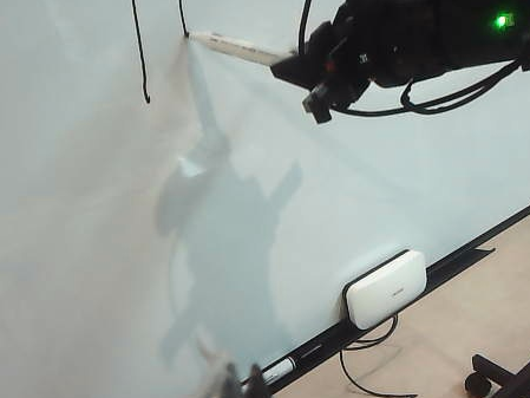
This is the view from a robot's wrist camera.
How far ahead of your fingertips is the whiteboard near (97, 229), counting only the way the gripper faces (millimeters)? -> 331 millimeters
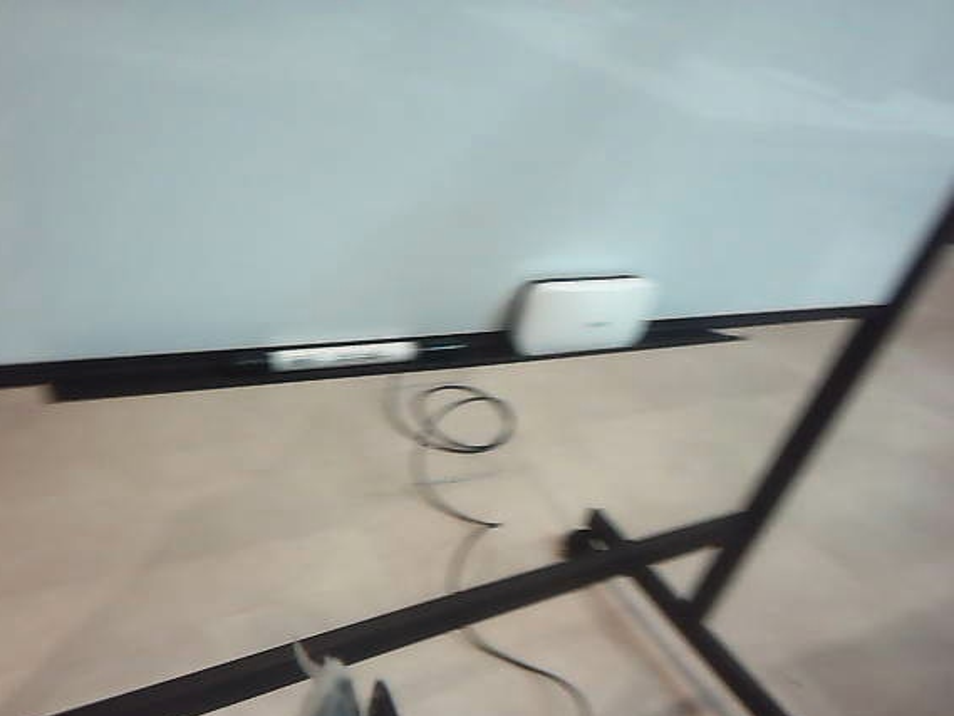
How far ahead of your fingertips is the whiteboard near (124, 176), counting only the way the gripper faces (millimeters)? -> 361 millimeters
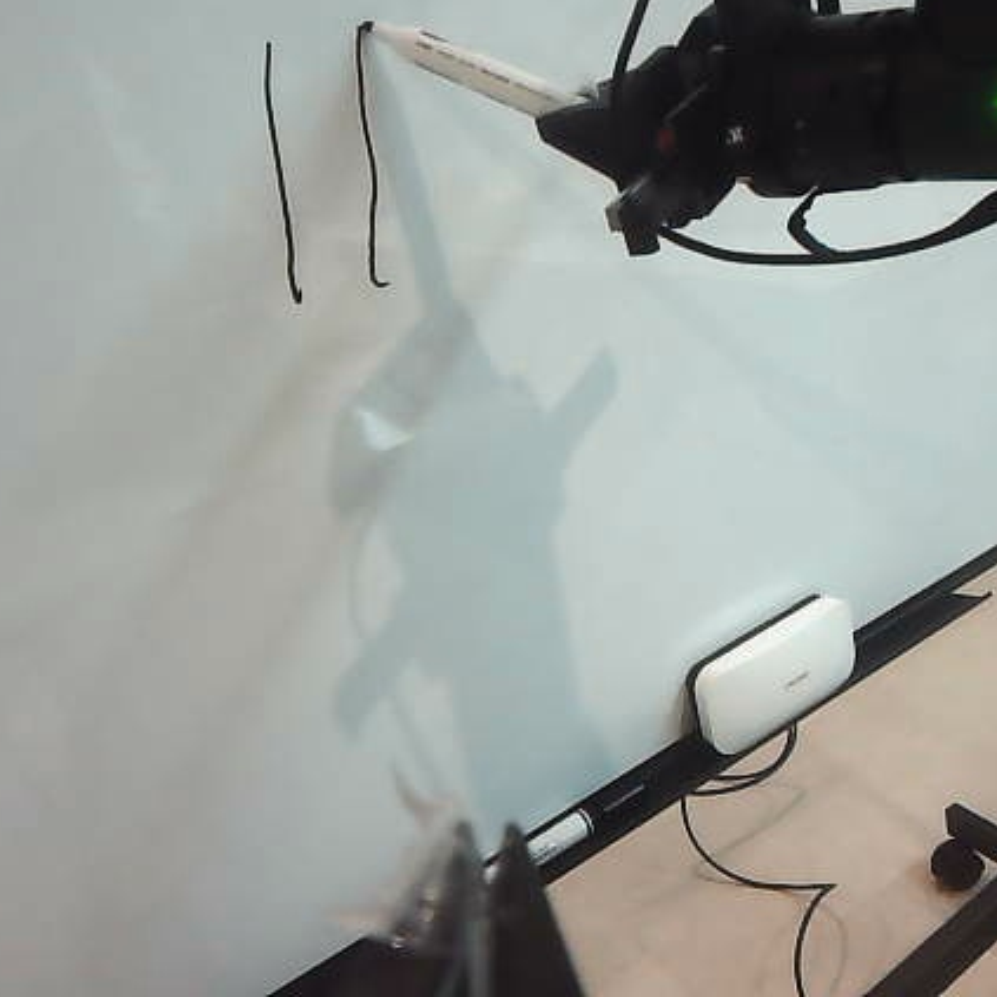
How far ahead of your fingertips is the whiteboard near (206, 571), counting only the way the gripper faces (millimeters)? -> 331 millimeters
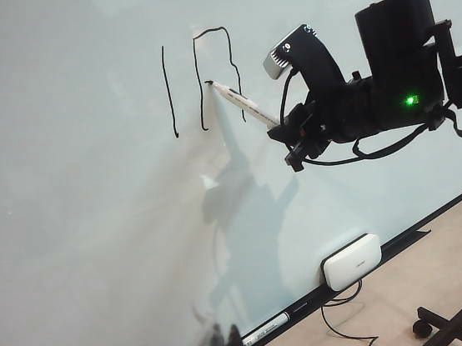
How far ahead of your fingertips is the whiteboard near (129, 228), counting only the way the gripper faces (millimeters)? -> 329 millimeters
